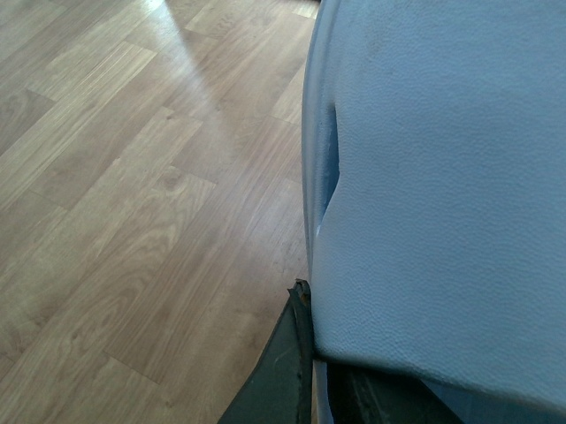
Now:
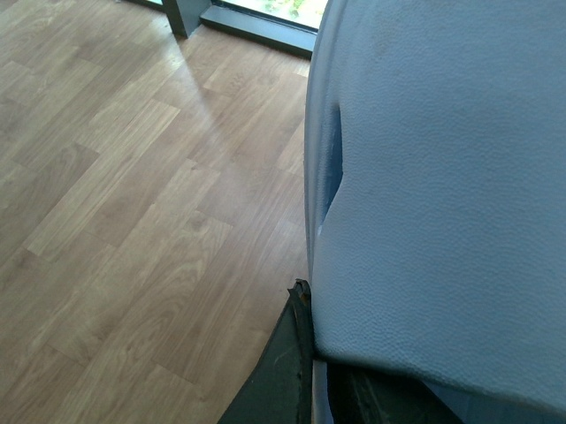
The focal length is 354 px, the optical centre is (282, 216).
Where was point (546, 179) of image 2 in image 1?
moved
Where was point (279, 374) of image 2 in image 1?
on the gripper
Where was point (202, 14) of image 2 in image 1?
out of view
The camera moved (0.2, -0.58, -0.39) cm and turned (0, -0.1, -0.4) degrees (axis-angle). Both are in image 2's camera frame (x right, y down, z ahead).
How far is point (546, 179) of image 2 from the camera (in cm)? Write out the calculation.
In image 1: it moved, so can't triangulate
Depth ≈ 5.7 cm
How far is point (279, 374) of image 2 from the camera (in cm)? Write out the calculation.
In image 1: it moves with the camera, so can't triangulate
Depth ≈ 6.3 cm
